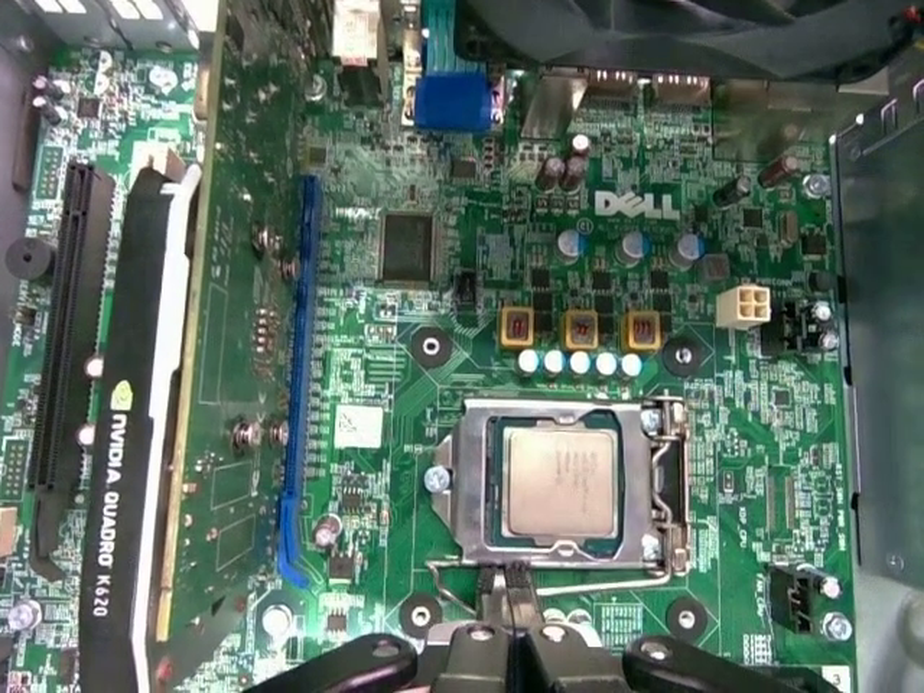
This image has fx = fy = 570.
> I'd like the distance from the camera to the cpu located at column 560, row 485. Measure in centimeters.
Looks like 15.8 cm.
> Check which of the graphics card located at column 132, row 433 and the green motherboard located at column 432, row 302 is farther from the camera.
Farther: the green motherboard
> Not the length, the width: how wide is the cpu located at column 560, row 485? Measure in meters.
Looks like 0.031 m.
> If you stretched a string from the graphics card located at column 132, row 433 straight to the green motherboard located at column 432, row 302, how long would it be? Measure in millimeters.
It's about 93 mm.
